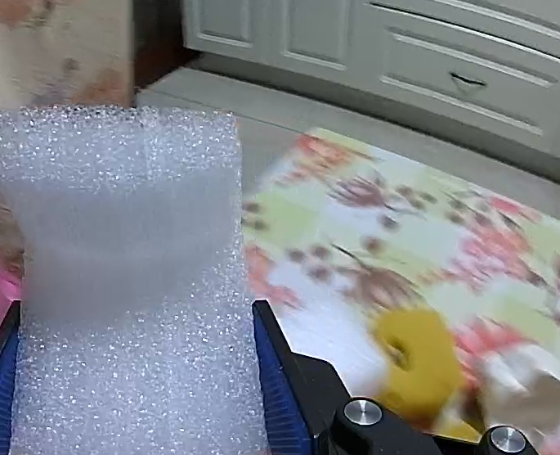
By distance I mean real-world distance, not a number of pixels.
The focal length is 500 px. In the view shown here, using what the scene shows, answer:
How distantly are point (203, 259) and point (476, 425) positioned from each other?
0.830 feet

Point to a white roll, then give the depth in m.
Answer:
(529, 382), 0.253 m

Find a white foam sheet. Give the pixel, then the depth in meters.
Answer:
(129,289), 0.107 meters

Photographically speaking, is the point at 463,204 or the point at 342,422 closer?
the point at 342,422

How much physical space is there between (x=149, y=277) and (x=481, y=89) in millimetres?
1648

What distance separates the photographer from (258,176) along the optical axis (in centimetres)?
150.3

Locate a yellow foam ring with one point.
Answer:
(416, 355)

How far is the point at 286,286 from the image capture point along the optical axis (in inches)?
14.53

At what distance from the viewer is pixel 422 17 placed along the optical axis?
4.871 ft

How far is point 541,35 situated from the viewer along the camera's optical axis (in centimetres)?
133.2

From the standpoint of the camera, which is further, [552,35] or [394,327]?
[552,35]

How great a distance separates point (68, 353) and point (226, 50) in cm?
193.9

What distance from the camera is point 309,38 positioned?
1710 mm

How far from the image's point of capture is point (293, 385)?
3.50 inches

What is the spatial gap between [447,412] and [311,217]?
20.1 centimetres

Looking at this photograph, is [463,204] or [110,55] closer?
[463,204]

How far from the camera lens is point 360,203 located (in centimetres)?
44.8

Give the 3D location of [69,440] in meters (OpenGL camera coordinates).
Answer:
(-0.042, -0.047, -0.094)

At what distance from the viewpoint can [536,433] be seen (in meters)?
0.256

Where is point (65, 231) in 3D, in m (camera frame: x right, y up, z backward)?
(-0.045, -0.001, -0.101)
